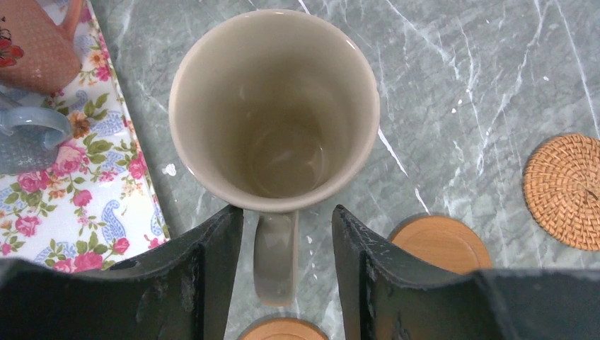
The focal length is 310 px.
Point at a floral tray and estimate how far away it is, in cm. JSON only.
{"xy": [82, 219], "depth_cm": 25.8}
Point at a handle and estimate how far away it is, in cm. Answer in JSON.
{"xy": [276, 240], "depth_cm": 14.0}
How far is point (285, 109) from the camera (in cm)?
18.6
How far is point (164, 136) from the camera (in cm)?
27.3
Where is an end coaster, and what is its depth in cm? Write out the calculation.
Position in the image: (434, 237)
Endpoints: (404, 224), (492, 263)
Size in pixels = √((492 - 404)² + (263 - 224)²) = 96 px
True size ≈ 7.8 cm
Distance = focal length × true size / size in pixels = 310 × 7.8 / 96 = 25.2 cm
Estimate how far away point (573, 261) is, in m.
0.254
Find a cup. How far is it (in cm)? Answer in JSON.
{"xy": [274, 100], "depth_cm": 17.6}
